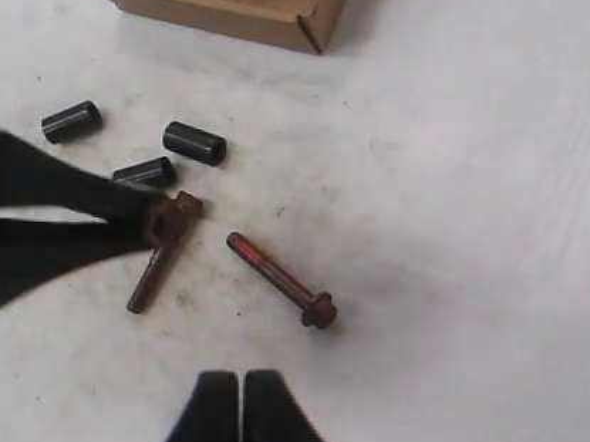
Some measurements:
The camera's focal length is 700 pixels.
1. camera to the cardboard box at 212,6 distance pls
I'd estimate 38.3 centimeters.
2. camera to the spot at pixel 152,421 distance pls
I'd estimate 36.9 centimeters.
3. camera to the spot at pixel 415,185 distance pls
I'd estimate 36.1 centimeters.
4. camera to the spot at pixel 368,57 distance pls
I'd estimate 38.9 centimeters.
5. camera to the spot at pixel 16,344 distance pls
I'd estimate 40.9 centimeters.
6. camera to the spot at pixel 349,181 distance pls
I'd estimate 37.3 centimeters.
